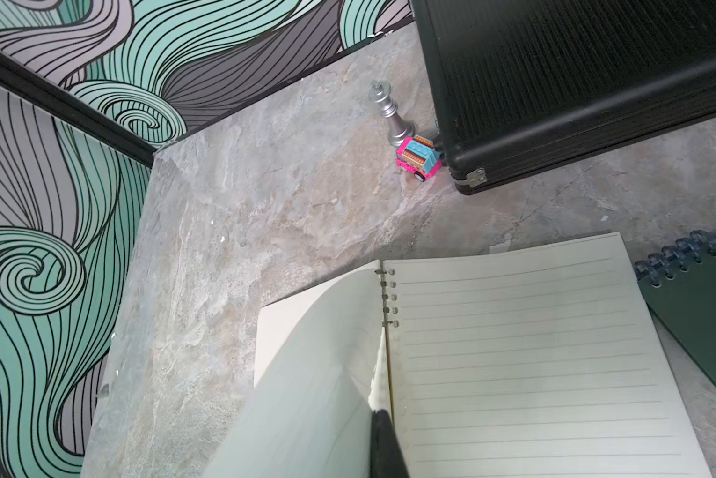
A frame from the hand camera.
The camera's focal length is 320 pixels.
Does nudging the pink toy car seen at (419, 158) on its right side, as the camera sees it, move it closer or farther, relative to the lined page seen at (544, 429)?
Farther
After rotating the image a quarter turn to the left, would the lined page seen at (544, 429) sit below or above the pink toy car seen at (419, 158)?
Above
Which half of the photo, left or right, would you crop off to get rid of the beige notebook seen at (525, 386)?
Right
